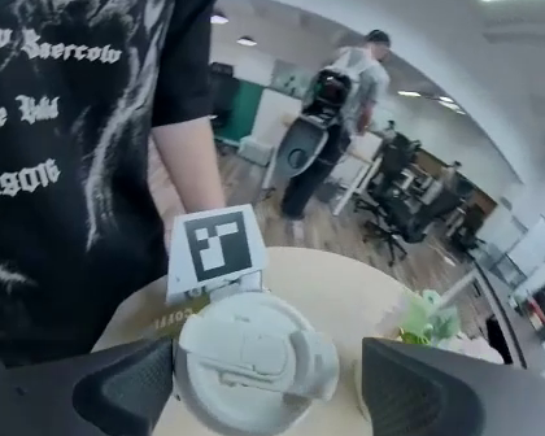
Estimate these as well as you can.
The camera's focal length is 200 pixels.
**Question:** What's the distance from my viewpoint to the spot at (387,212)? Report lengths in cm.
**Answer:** It's 213.8 cm away.

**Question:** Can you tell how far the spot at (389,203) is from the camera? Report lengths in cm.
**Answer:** Approximately 213.0 cm.

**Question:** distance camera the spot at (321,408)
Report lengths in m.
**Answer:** Depth: 0.206 m.

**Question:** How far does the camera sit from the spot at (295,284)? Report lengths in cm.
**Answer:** Looks like 37.9 cm.

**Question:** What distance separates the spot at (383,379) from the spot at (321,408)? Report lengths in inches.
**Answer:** Best guess: 10.6 in.

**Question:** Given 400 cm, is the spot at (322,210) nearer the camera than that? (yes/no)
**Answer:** Yes

